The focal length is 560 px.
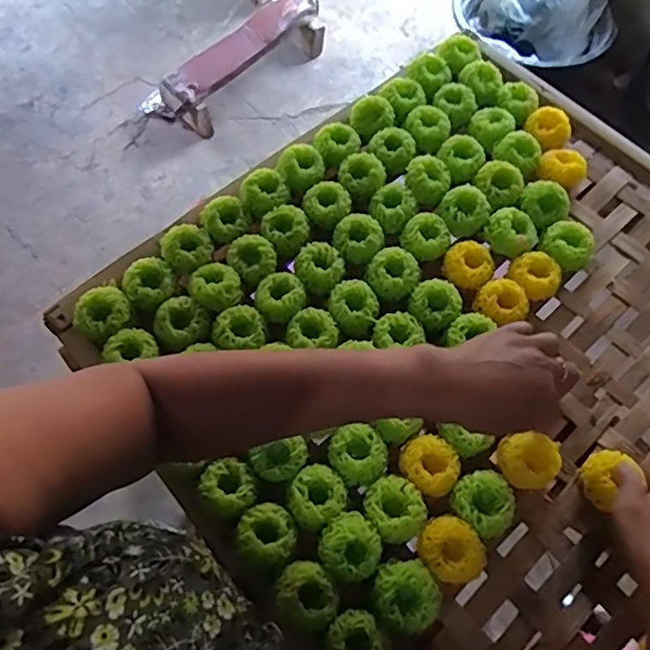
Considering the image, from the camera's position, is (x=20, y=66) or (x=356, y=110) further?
(x=20, y=66)

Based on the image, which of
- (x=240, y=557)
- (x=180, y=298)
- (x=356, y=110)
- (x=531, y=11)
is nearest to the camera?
(x=240, y=557)

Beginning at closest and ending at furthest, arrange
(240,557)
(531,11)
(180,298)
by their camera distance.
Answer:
(240,557), (180,298), (531,11)

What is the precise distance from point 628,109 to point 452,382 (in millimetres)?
2120

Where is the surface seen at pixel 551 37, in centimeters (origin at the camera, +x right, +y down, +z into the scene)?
(83.4, -106.0, 206.0)

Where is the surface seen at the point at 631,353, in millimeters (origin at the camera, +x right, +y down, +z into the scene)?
(295, 28, 537)

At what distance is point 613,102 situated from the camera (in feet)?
6.777

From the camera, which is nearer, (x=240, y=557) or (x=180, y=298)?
(x=240, y=557)

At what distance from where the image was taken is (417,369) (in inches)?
15.44

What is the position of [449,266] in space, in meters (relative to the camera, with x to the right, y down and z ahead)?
(0.124, -0.058, 0.556)

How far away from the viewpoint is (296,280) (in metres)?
0.540

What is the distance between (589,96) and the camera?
6.926 ft

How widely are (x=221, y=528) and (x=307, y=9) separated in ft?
6.493

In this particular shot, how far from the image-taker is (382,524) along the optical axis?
45.4 centimetres

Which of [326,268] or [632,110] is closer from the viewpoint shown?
[326,268]

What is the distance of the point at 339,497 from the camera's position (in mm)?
461

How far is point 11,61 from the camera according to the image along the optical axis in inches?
81.84

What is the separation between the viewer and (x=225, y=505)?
1.487 ft

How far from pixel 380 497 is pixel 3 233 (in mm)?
1687

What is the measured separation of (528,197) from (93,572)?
0.515 meters

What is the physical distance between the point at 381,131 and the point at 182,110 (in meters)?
1.416

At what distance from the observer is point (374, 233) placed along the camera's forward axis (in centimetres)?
56.2
